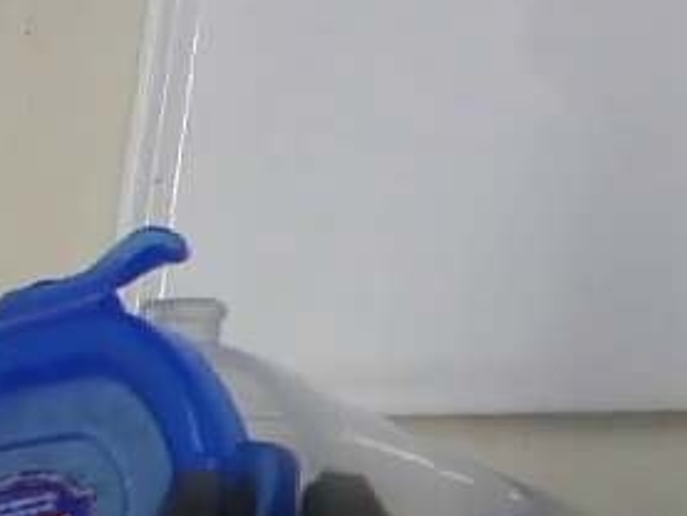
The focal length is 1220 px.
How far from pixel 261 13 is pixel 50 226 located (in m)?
0.115

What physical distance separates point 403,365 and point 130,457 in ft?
0.705

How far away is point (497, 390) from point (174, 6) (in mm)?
200

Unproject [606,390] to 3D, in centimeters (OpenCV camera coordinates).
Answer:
(6.7, 3.4, 31.4)

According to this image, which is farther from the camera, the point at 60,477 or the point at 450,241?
the point at 450,241

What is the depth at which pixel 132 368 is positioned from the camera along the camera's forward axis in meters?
0.142

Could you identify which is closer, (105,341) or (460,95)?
(105,341)

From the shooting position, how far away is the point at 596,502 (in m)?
0.308

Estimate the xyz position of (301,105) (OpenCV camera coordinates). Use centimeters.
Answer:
(-1.4, -5.0, 40.0)

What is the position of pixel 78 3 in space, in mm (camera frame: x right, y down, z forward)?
(-106, -101, 487)

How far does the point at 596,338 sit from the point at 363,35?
0.434ft

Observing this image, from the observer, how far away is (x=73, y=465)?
0.145 meters

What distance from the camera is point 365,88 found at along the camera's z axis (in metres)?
0.387

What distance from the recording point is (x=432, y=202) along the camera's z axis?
0.360m

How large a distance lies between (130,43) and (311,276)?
5.55 inches

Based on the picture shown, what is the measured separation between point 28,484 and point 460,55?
249mm

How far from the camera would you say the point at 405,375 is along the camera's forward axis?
348 mm

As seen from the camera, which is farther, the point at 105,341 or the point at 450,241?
the point at 450,241

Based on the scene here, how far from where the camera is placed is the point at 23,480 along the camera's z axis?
14.9 cm

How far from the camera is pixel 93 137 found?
1.506 feet

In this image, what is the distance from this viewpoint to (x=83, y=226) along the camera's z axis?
44.7 centimetres
